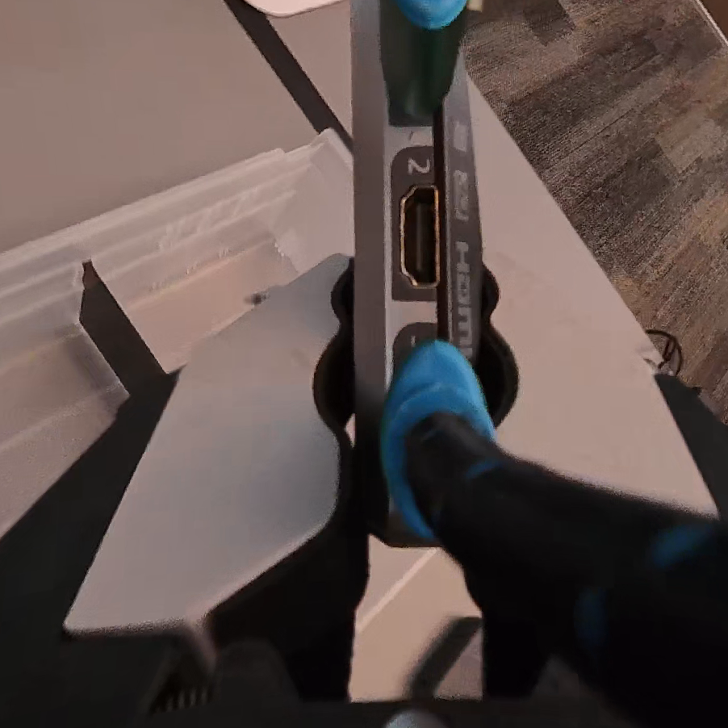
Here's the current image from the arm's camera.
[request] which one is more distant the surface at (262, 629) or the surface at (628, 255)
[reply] The surface at (628, 255).
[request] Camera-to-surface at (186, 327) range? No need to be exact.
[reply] 40 cm.
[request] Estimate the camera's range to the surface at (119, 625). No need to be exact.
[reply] 7 cm.
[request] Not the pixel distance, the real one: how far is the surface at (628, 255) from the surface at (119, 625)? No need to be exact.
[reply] 181 cm.
